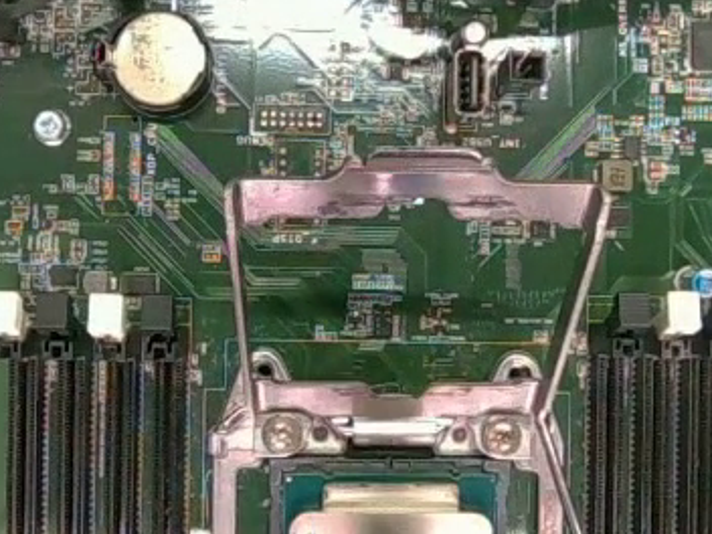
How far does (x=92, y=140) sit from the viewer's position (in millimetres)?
177

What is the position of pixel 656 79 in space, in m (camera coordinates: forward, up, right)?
(0.183, 0.043, 0.068)

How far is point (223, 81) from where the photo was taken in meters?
0.179

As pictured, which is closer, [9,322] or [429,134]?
[9,322]

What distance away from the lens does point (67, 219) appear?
0.579 feet

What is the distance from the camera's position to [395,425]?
0.172 metres

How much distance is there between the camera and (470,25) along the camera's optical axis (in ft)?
0.554

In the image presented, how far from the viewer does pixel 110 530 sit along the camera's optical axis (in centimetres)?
17.3

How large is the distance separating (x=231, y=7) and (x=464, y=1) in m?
0.052

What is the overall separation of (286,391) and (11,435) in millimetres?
60

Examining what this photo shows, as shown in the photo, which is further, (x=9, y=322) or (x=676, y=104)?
(x=676, y=104)

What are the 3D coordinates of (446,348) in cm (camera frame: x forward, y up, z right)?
(17.8, -1.8, 2.0)

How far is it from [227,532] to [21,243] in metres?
0.078

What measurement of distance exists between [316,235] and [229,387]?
3.8 centimetres

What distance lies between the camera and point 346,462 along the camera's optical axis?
171 millimetres

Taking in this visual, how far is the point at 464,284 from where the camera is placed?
0.179 m

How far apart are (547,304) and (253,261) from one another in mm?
66

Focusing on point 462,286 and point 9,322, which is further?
point 462,286

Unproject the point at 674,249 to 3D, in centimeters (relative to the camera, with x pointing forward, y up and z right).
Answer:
(18.1, 0.4, 7.2)

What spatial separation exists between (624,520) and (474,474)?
36 millimetres

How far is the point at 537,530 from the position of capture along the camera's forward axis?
17.5cm
